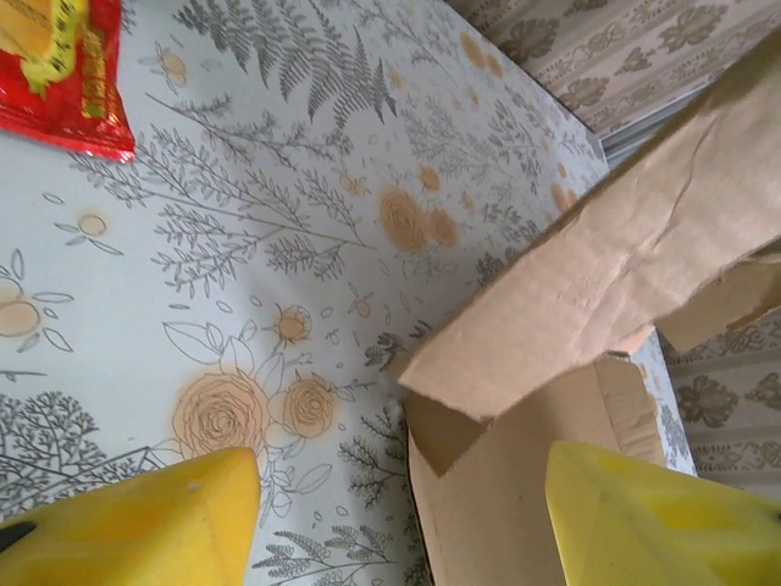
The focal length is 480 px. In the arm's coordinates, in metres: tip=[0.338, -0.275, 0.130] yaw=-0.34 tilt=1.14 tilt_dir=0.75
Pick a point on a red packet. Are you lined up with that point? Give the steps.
Red packet: at (61, 100)
Going straight down, the gripper lands at: (170, 500)
Error right in the picture ~ -0.073 m
Error up in the picture ~ 0.131 m
Picture right, in the arm's axes = (cos(yaw), sin(yaw)) = (cos(-0.34), sin(-0.34)) = (0.943, -0.333)
Picture up, in the arm's axes = (-sin(yaw), cos(yaw)) = (0.333, 0.943)
Move = error right * picture right + error up * picture up = -0.073 * (0.943, -0.333) + 0.131 * (0.333, 0.943) = (-0.025, 0.148) m
Goal = tip + move = (0.338, -0.275) + (-0.025, 0.148) = (0.313, -0.127) m
Distance to move = sqrt((-0.025)**2 + 0.148**2) = 0.150 m
Lined up (within 0.02 m)? 0.150 >= 0.02, so no
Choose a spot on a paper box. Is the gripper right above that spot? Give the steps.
Paper box: at (521, 372)
Going straight down, the gripper lands at: (170, 500)
Error right in the picture ~ 0.076 m
Error up in the picture ~ 0.041 m
Picture right, in the arm's axes = (cos(yaw), sin(yaw)) = (cos(-0.34), sin(-0.34)) = (0.943, -0.333)
Picture up, in the arm's axes = (-sin(yaw), cos(yaw)) = (0.333, 0.943)
Move = error right * picture right + error up * picture up = 0.076 * (0.943, -0.333) + 0.041 * (0.333, 0.943) = (0.085, 0.013) m
Goal = tip + move = (0.338, -0.275) + (0.085, 0.013) = (0.423, -0.262) m
Distance to move = sqrt(0.085**2 + 0.013**2) = 0.086 m
Lined up (within 0.02 m)? 0.086 >= 0.02, so no
